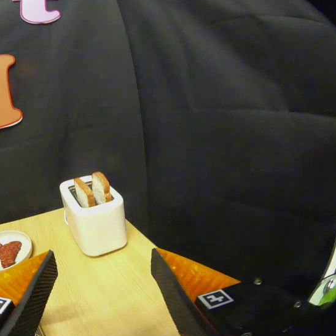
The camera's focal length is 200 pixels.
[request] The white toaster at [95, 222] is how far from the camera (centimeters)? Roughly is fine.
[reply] approx. 39 cm
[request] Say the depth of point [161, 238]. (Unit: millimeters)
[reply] approx. 965 mm
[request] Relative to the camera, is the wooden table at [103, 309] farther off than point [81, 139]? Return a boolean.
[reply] false
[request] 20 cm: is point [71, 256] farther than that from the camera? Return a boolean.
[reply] true
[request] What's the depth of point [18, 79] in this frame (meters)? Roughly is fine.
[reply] approx. 0.45 m
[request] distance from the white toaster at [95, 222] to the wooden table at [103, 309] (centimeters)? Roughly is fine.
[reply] approx. 22 cm
